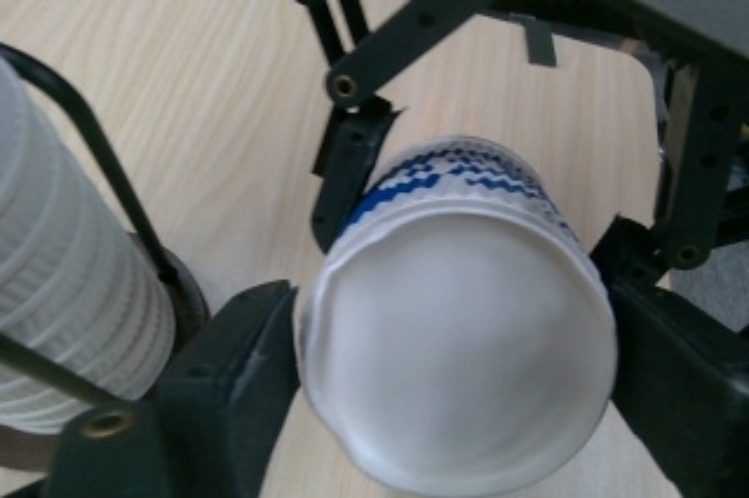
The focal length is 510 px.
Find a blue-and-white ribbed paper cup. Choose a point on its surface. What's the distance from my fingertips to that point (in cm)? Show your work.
Where the fingertips would meet: at (448, 311), depth ≈ 11.2 cm
Blue-and-white ribbed paper cup: at (459, 327), depth ≈ 7.9 cm
Forward = object depth - fingertip depth = 7.9 - 11.2 = -3.3 cm
Right of the fingertips ≈ -0.2 cm
Down from the fingertips ≈ 0.1 cm
Straight-line distance = sqrt(forward^2 + right^2 + down^2) = sqrt((-3.3)^2 + (-0.2)^2 + 0.1^2) = 3.3 cm
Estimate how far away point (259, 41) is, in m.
0.324
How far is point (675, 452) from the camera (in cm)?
7.5
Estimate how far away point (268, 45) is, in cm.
32.3
